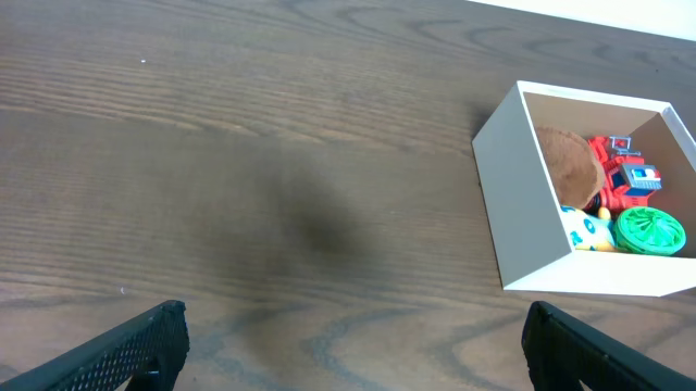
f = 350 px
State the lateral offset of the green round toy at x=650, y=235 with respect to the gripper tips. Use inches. 11.0 in right.
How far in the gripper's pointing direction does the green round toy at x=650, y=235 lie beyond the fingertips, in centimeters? 20.6 cm.
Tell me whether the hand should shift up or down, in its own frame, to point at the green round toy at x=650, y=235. Down.
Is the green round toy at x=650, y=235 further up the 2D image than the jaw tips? Yes.
